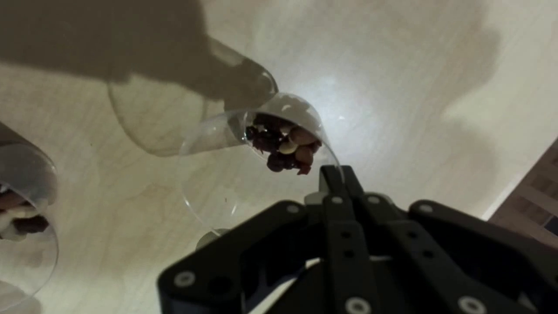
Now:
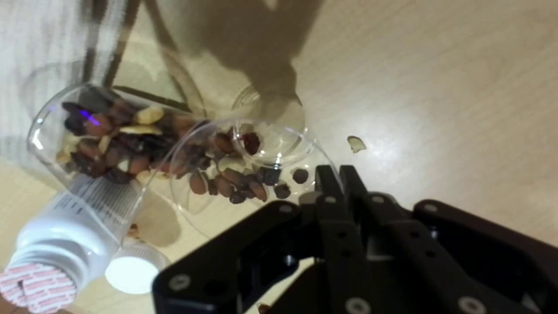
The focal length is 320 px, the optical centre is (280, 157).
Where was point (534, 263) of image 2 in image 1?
on the gripper
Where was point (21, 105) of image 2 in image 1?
out of view
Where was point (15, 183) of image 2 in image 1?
out of view
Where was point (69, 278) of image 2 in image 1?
out of view
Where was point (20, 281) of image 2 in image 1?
out of view
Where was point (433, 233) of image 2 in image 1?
on the gripper
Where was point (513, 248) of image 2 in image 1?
on the gripper
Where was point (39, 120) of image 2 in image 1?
out of view
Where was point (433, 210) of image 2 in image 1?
on the gripper
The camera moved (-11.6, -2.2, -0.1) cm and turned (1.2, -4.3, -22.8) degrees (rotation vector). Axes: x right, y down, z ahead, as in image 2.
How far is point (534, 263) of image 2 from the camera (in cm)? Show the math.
Match in image 1: it moves with the camera, so can't triangulate
Estimated depth ≈ 9.3 cm
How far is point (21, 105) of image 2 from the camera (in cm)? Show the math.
Match in image 1: out of view, so can't triangulate
Estimated depth ≈ 18.4 cm
